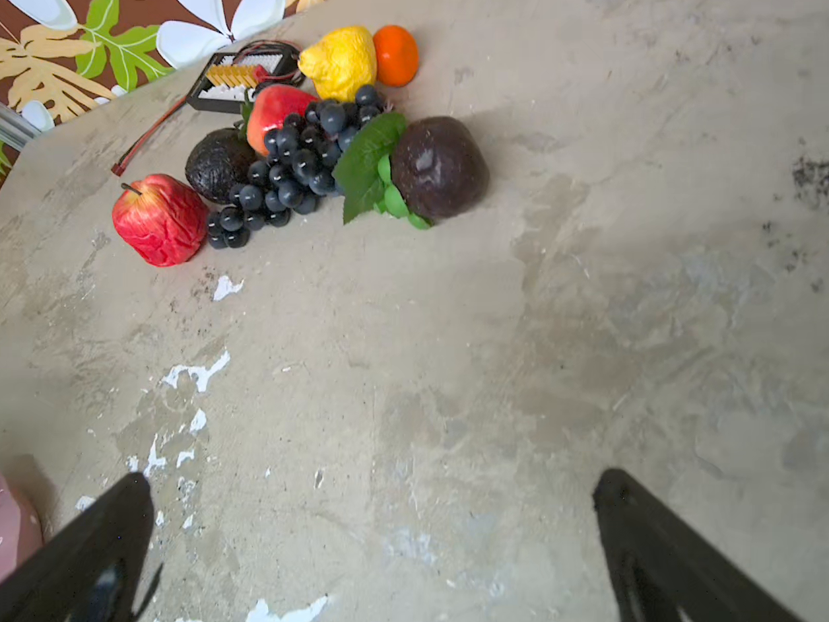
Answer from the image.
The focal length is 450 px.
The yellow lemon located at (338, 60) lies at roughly 32.2 cm from the camera.
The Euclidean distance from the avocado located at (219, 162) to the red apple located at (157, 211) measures 6.1 cm.
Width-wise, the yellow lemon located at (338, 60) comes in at 5.1 cm.
